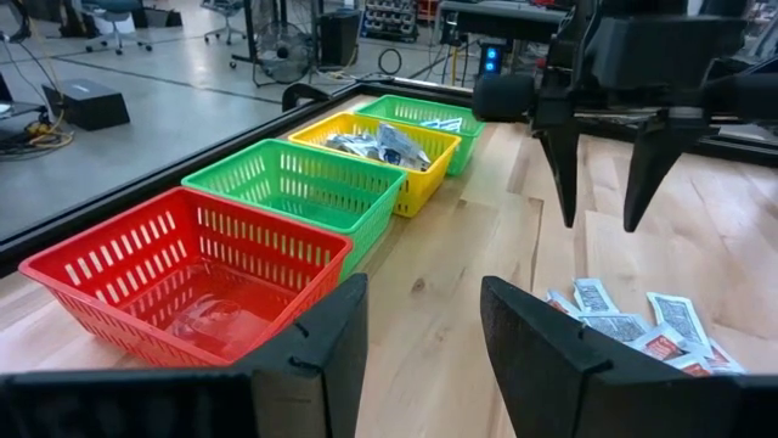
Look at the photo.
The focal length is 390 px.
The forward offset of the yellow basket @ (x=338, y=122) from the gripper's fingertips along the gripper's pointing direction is 427 millimeters.
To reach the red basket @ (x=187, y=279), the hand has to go left.
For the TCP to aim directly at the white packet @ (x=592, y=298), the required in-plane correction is 155 millimeters to the right and 113 millimeters down.
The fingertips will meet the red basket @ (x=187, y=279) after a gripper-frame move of 173 millimeters to the left, 92 millimeters down and 179 millimeters forward.
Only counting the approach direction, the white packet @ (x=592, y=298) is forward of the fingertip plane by 187 millimeters.
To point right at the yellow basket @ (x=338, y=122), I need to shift 82 millimeters to the left and 5 millimeters up.
